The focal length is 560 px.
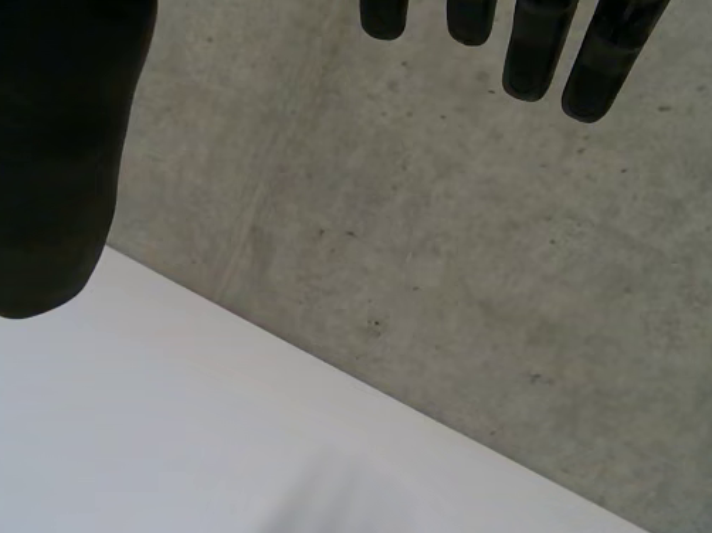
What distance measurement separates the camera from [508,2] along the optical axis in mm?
607

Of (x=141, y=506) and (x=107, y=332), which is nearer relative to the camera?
(x=141, y=506)

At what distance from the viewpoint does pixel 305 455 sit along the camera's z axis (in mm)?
532

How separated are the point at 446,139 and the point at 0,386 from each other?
503mm

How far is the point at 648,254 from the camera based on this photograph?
0.62 metres

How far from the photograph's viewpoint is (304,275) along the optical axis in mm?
724

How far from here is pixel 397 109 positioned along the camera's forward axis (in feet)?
2.17

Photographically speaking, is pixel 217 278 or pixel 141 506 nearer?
pixel 141 506

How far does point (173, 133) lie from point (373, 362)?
400 millimetres

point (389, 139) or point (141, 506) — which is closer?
point (141, 506)

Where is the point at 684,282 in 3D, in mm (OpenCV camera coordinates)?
(364, 18, 614)

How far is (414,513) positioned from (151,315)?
0.37 metres

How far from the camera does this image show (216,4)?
2.278ft

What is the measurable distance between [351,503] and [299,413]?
0.13m

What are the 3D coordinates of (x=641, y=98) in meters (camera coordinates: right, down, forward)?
(0.312, -0.183, 0.593)

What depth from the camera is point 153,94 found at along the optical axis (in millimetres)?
736

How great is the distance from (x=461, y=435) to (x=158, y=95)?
0.59m

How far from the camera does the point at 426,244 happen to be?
0.68m

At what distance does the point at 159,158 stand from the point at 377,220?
31.1 centimetres

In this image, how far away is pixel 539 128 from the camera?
62.4cm

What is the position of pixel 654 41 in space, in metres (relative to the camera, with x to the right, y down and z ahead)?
(0.320, -0.241, 0.579)
